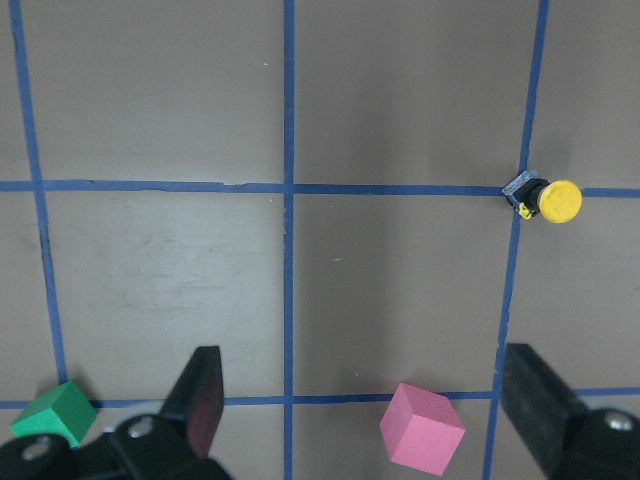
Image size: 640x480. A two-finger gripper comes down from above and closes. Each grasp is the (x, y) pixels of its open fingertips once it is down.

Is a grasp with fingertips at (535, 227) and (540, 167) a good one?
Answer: Yes

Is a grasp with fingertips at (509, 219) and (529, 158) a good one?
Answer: No

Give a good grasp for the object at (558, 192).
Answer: [[534, 226], [557, 167]]

